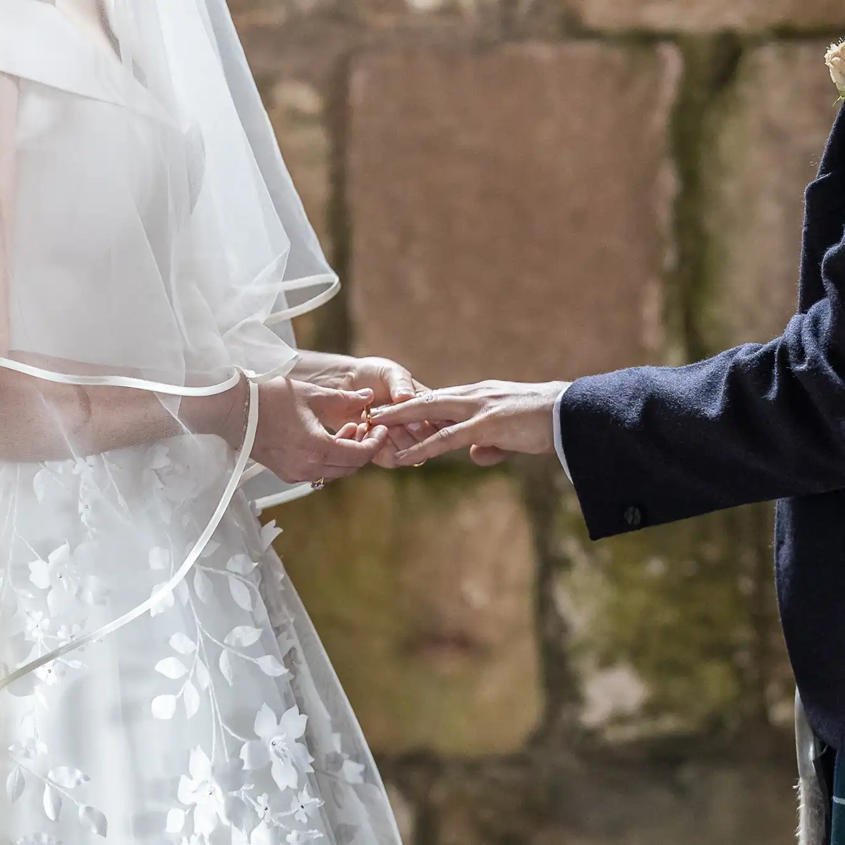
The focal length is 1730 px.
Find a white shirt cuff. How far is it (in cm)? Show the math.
Position in the image: (559, 433)
Edge pixels: (558, 394), (568, 480)
Span in pixels = sqrt((568 - 558)^2 + (480 - 394)^2) = 87 px
Actual span ≈ 7.4 cm
Distance from the camera = focal length * actual span / span in pixels = 1730 * 7.4 / 87 = 147.1 cm
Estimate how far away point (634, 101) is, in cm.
197.8
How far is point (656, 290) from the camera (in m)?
1.994
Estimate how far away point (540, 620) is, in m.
1.992
